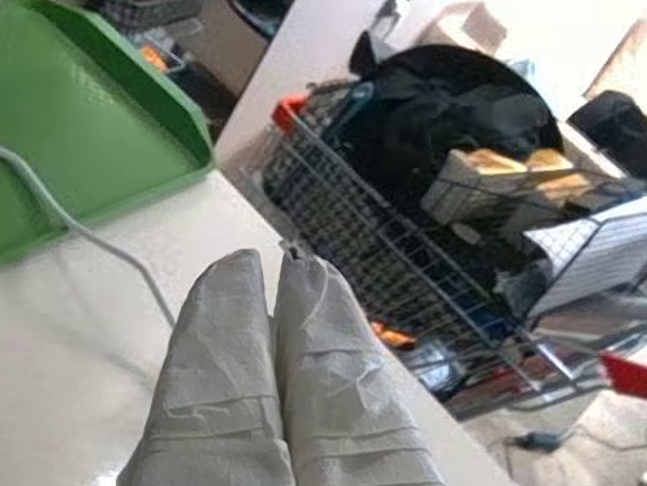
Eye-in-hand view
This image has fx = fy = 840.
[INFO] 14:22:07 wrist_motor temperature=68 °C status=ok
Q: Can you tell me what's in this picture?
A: Two gripper fingers wrapped in pale material reach over a white surface with a green tray and a cable, beside a wire shopping cart loaded with dark items and papers.
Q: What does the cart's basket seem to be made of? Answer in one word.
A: Metal
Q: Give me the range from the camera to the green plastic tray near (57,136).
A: 33.7 inches
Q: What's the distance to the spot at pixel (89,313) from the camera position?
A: 27.0 inches
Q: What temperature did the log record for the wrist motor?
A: 68 °C
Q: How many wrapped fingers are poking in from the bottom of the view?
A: There are two wrapped fingers.
